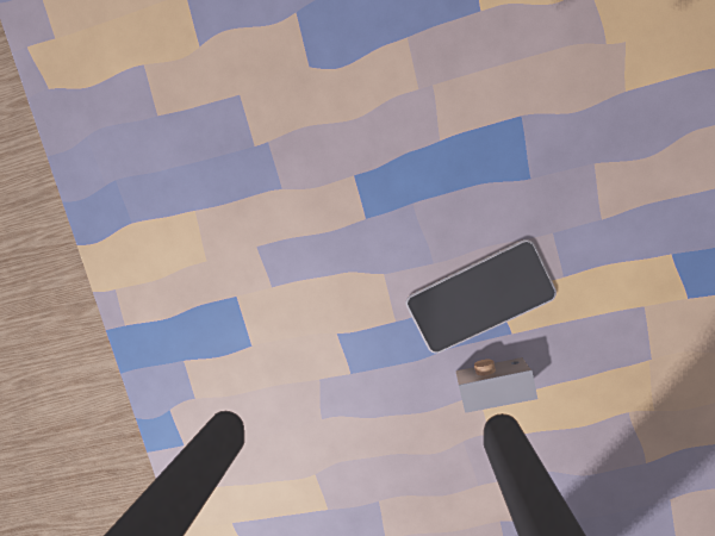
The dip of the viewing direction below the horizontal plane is 79 degrees.
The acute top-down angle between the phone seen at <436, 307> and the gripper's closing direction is 27 degrees.
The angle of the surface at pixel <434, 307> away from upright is 90 degrees.
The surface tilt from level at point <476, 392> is 0 degrees.
